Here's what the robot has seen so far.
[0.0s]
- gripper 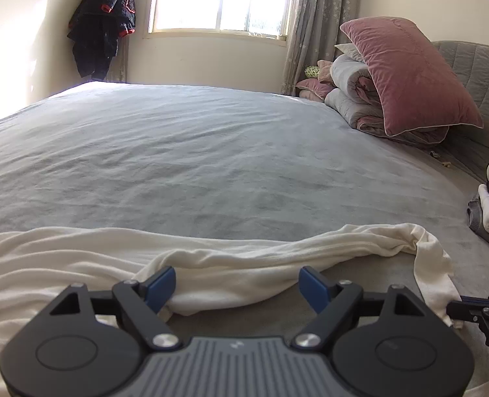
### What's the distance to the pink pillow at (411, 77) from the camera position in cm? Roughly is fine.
61 cm

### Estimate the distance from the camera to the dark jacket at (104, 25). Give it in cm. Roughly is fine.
148 cm

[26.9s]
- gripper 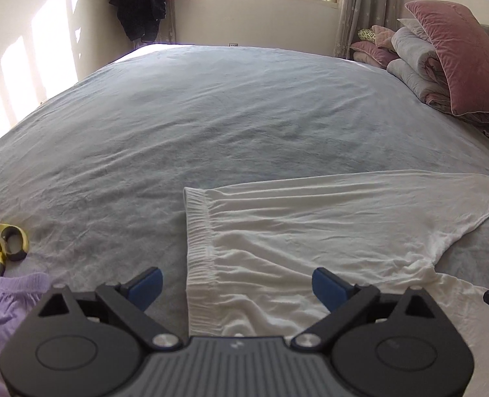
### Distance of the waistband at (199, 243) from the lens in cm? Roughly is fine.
23 cm

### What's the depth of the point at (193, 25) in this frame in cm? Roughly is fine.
198 cm

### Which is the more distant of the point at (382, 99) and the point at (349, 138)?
the point at (382, 99)

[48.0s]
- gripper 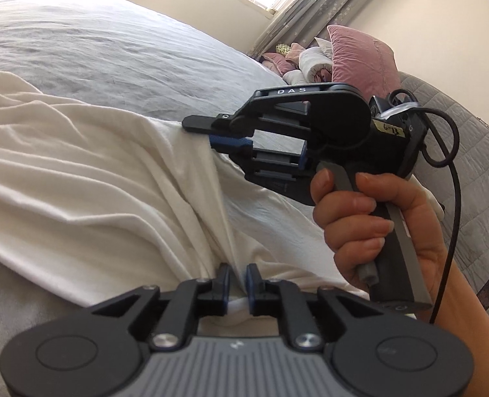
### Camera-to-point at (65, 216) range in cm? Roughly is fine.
11 cm

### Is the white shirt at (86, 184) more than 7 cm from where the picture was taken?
yes

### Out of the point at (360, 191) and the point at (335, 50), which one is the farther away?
the point at (335, 50)

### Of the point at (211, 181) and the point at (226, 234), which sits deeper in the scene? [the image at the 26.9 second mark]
the point at (211, 181)

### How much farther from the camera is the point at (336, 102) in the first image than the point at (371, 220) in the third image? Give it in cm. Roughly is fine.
96 cm

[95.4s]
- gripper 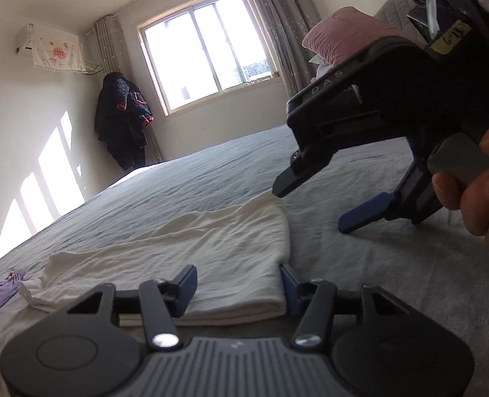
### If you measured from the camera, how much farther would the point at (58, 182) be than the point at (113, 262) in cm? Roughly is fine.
140 cm

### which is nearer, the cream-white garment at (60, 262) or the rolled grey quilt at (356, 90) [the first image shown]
the cream-white garment

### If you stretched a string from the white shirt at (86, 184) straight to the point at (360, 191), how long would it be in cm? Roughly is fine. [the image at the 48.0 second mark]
18 cm

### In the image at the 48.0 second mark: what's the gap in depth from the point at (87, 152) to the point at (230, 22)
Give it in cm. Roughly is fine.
186 cm

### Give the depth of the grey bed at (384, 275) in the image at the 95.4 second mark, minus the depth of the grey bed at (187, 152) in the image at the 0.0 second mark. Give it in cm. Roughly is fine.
-27 cm

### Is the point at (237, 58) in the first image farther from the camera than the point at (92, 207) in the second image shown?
yes

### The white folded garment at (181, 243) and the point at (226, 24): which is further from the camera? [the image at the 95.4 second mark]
the point at (226, 24)

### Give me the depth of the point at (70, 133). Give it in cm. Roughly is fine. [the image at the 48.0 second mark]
14 cm

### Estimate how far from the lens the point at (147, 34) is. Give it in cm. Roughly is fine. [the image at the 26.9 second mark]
169 cm

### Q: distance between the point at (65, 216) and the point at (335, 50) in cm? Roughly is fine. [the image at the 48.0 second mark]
126 cm

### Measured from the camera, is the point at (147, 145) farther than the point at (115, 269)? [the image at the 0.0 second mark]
yes

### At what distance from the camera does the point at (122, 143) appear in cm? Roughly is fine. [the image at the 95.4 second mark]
230 cm

